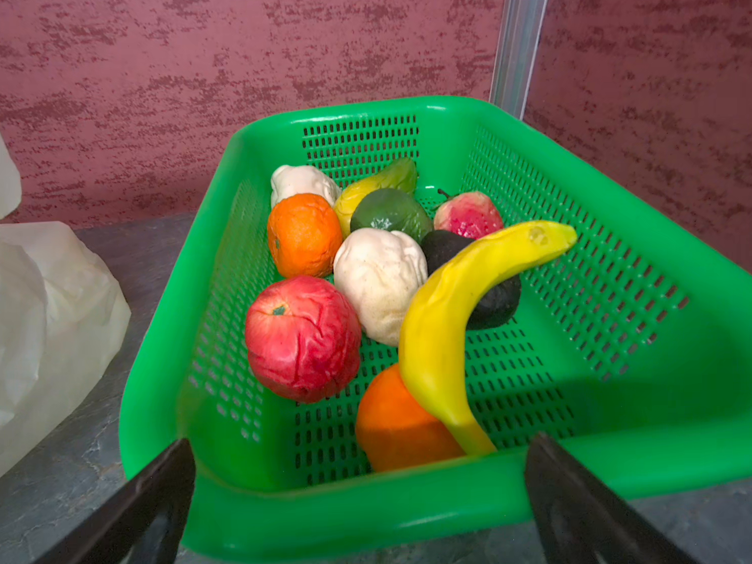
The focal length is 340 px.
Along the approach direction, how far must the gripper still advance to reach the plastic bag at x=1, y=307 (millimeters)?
73 mm

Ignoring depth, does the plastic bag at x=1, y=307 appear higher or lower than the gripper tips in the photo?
Higher

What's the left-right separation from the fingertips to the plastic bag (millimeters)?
Left: 163 mm

